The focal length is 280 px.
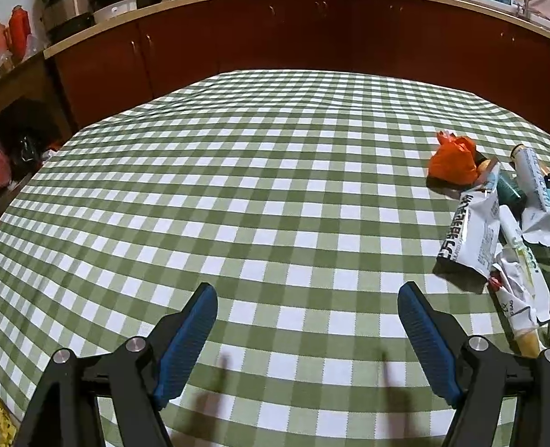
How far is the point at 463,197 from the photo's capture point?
17.0cm

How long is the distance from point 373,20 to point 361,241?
6.427 ft

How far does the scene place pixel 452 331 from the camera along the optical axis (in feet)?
0.236

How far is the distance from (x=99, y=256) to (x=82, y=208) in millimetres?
88

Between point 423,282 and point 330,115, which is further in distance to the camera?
point 330,115

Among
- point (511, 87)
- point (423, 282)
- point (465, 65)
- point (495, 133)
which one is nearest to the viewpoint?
point (423, 282)

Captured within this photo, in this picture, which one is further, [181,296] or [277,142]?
[277,142]

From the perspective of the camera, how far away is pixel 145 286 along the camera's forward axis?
182 millimetres

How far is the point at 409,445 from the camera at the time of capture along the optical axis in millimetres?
96

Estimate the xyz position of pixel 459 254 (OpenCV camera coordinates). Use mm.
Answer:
(110, 20, 146)

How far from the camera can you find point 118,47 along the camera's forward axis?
0.829 metres

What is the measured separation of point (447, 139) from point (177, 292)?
9.66 inches

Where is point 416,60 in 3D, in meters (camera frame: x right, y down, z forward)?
(0.885, -1.059, 1.449)

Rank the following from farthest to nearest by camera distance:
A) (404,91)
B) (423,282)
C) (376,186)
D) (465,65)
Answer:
(465,65)
(404,91)
(376,186)
(423,282)

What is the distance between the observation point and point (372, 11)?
1.424 metres

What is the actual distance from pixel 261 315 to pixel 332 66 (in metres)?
1.947

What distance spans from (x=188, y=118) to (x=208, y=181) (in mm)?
158

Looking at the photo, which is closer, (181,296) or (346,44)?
(181,296)

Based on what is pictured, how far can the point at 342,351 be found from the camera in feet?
0.456

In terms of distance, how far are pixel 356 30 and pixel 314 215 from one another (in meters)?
2.006

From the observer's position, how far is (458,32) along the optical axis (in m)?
1.118

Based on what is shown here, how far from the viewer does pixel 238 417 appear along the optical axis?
12.0cm

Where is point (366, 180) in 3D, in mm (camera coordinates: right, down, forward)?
(77, -36, 230)
